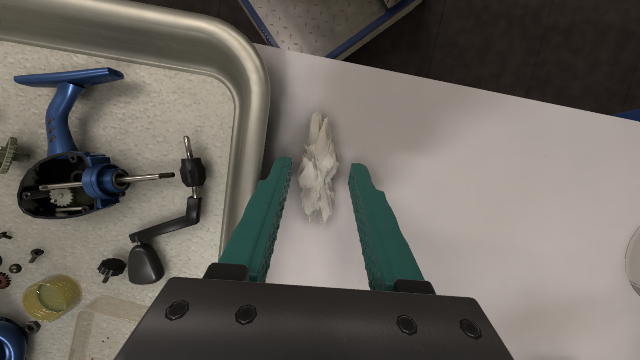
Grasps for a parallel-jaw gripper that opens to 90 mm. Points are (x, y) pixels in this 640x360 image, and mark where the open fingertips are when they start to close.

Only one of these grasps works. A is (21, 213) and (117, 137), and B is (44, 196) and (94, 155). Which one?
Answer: A

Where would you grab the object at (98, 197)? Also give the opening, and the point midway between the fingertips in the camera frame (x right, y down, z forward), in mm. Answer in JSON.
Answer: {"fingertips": [[43, 142], [111, 134]], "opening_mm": 46, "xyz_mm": [-166, -28, 160]}

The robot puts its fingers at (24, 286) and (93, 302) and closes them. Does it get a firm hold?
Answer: No

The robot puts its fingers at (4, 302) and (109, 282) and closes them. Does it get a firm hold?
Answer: No

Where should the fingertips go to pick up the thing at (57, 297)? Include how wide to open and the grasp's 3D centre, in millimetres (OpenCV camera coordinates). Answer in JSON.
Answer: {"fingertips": [[44, 246], [72, 339]], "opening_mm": 76, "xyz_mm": [-196, 85, 175]}

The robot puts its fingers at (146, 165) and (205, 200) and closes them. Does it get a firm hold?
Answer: No

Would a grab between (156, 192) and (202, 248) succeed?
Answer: Yes

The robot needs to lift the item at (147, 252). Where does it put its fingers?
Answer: [[154, 204], [211, 236]]

